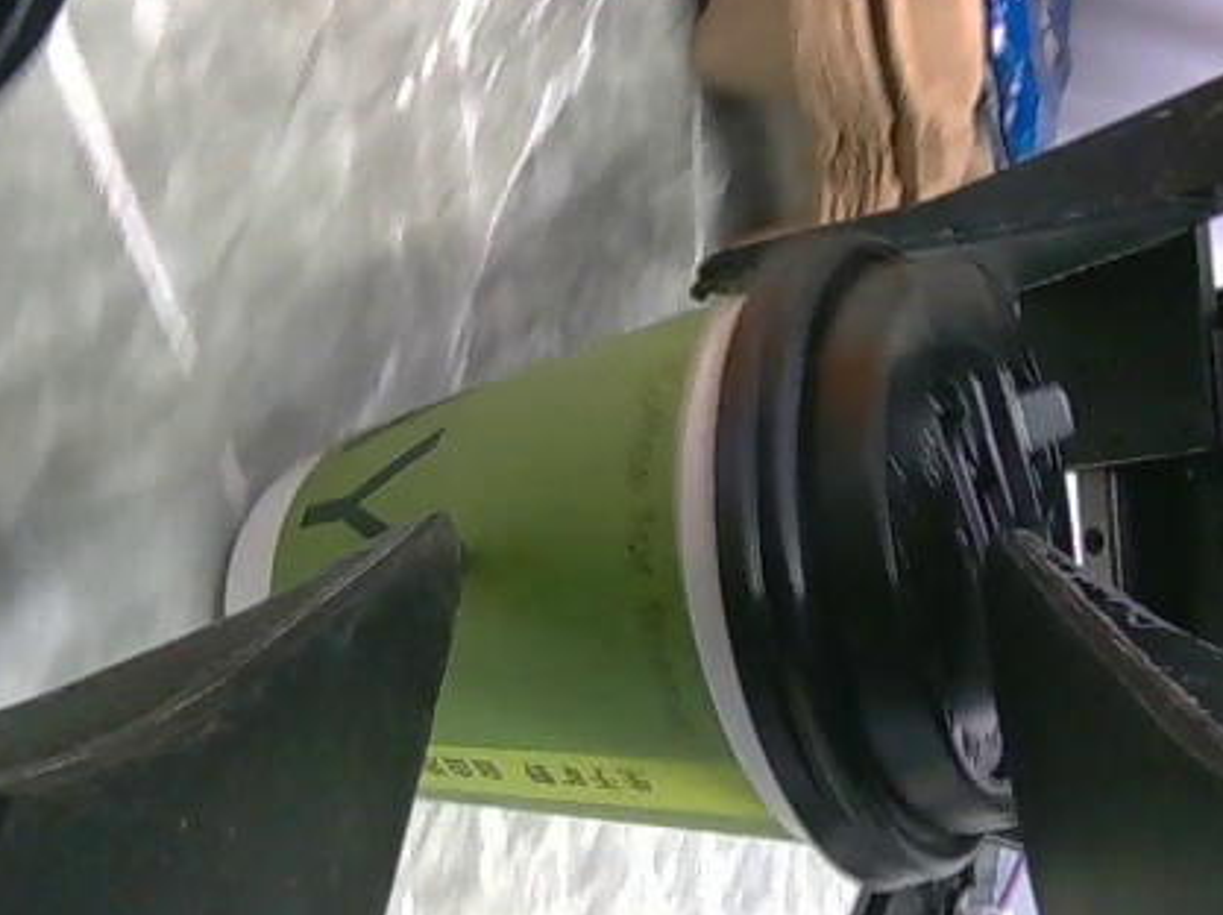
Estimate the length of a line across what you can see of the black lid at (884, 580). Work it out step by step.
True size ≈ 7.8 cm
Endpoints: (868, 880), (902, 257)
Apparent size = √((902 - 868)² + (880 - 257)²) = 624 px
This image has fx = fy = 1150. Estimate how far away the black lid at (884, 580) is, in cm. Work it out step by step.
Distance = focal length × true size / apparent size = 1150 × 7.8 / 624 = 14.4 cm
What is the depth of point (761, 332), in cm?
13.5
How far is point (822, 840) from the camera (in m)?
0.133
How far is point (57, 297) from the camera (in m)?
0.164
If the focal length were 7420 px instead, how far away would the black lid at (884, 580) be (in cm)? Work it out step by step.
Distance = focal length × true size / apparent size = 7420 × 7.8 / 624 = 92.8 cm
